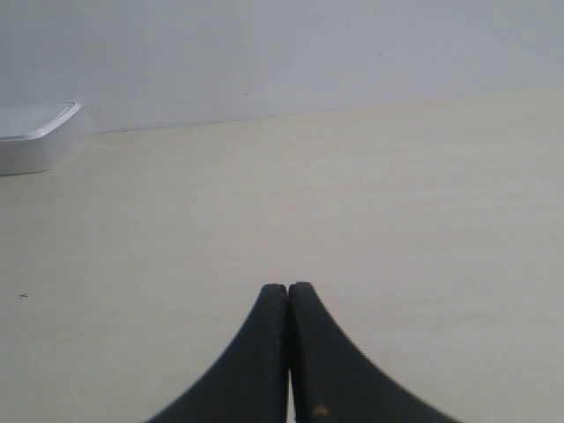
Question: Which is at a greater distance from the camera, the spot at (284,98) or the spot at (372,232)?
Answer: the spot at (284,98)

Question: Could you estimate how far the spot at (173,49) is from the camera? Round it.
Answer: 27 inches

Question: What's the range from the camera to the spot at (500,264)? Round it.
Answer: 15 inches

Question: How far away from the viewer does the spot at (117,185) sit? Round it.
Answer: 23 inches

Question: is the spot at (433,218) closer than 38 inches to the camera
Reply YES or NO.
Answer: YES

Question: Depth to the spot at (218,333), please. Round it.
Answer: 14 inches

